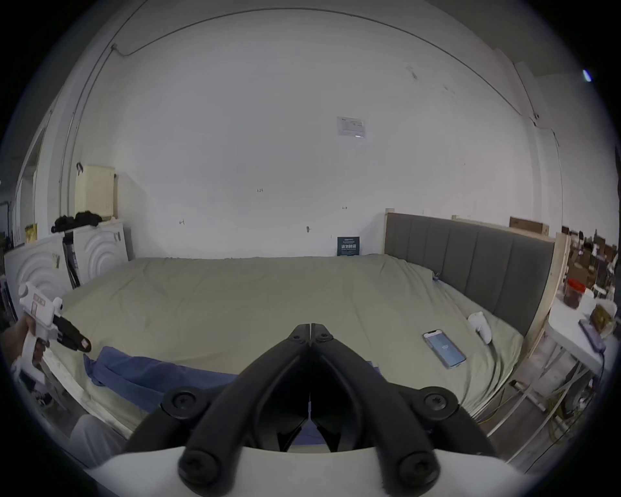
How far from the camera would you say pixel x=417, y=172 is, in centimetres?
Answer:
132.1
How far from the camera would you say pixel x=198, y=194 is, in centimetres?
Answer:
117.1
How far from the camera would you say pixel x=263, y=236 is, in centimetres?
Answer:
129.7
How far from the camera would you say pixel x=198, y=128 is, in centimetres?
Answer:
104.9
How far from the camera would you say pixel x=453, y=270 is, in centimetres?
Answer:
63.1
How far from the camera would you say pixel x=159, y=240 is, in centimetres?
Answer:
119.3
